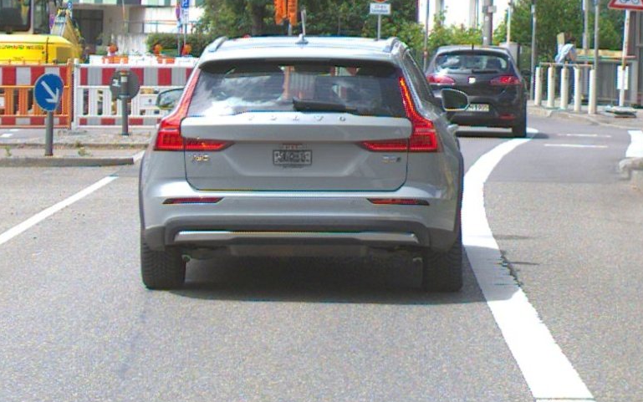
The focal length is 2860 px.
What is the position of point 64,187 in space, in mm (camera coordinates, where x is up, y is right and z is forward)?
(119, -2368, 26410)

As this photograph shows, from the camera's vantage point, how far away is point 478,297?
1615 centimetres

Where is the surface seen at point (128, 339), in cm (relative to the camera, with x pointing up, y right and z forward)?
(-68, -95, 1416)

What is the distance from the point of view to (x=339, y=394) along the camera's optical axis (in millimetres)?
12003

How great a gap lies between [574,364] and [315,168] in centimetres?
274

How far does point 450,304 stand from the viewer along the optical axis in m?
16.0

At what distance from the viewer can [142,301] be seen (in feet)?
52.6

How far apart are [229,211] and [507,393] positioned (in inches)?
142

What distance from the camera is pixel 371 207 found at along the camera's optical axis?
50.3 ft

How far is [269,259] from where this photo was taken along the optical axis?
51.6ft

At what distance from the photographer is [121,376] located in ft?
41.2

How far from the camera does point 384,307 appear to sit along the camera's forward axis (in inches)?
619

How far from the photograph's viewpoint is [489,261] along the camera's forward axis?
18.9m

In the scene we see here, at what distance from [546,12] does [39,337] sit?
64.8 m

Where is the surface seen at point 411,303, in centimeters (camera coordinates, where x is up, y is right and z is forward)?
(-57, 51, 1608)

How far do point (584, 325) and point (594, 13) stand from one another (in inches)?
2491
